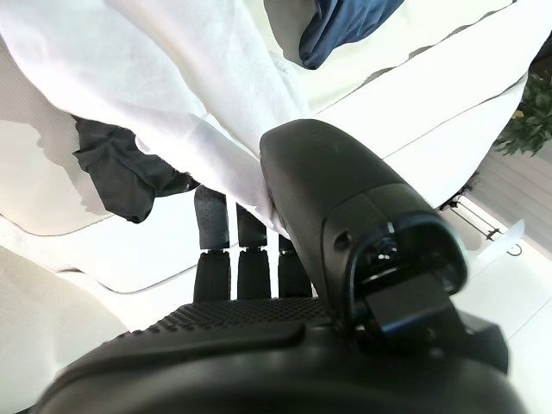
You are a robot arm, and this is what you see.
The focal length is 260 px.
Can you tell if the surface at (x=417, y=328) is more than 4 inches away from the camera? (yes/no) No.
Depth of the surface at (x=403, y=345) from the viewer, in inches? About 1.8 inches.
